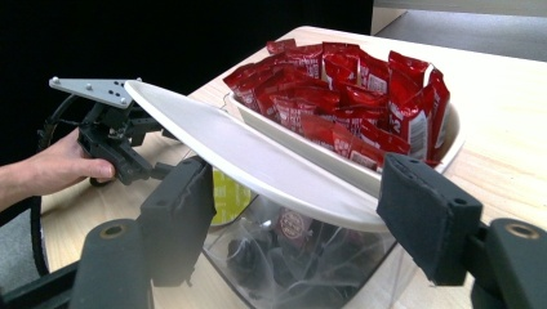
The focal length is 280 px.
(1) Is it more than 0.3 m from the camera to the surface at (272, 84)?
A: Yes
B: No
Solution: B
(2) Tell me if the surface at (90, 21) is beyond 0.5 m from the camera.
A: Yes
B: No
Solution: A
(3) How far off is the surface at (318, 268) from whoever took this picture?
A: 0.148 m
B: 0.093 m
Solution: A
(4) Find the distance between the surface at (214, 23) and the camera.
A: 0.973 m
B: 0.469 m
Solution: A
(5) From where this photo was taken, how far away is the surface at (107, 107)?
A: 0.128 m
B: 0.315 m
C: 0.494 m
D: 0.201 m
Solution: B
